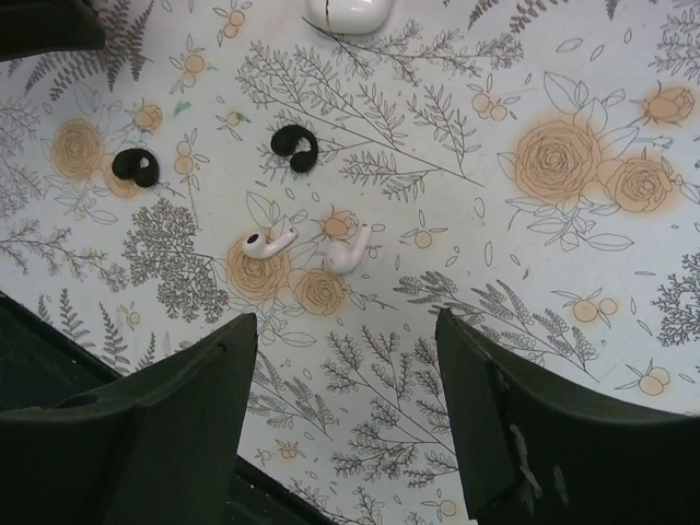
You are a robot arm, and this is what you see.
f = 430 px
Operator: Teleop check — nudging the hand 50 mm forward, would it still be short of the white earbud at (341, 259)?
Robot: yes
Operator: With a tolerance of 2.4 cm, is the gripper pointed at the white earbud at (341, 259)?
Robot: no
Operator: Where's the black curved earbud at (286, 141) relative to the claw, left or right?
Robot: left
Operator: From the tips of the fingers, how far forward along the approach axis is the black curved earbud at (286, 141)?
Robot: 12.3 cm
